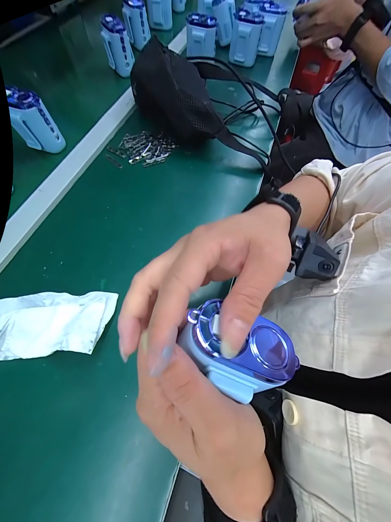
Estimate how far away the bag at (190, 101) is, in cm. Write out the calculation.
Edge pixels: (130, 78), (275, 132)
Real size ≈ 29.8 cm
Size in the image = √((275 − 130)² + (132 − 78)²) = 155 px
Focal length ≈ 200 px
Distance from the camera = focal length × real size / size in the image = 200 × 29.8 / 155 = 38.5 cm
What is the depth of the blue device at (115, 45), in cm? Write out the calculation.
Edge pixels: (108, 14), (126, 78)
Real size ≈ 15.1 cm
Size in the image = √((126 − 108)² + (78 − 14)²) = 66 px
Distance from the camera = focal length × real size / size in the image = 200 × 15.1 / 66 = 45.8 cm
